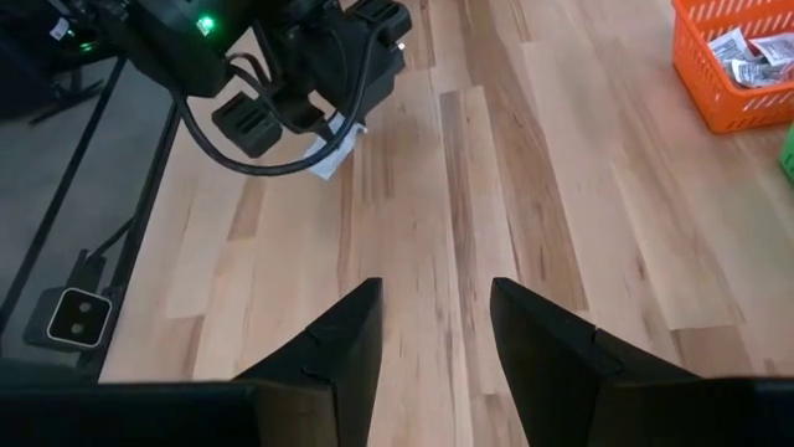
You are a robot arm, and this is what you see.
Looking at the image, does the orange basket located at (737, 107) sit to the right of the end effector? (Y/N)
Y.
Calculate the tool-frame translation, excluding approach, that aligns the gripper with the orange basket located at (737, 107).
8.7 inches right and 1.3 inches up.
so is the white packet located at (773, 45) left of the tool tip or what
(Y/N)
N.
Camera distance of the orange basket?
10.8 inches.
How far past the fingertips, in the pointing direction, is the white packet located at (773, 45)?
10.1 inches.
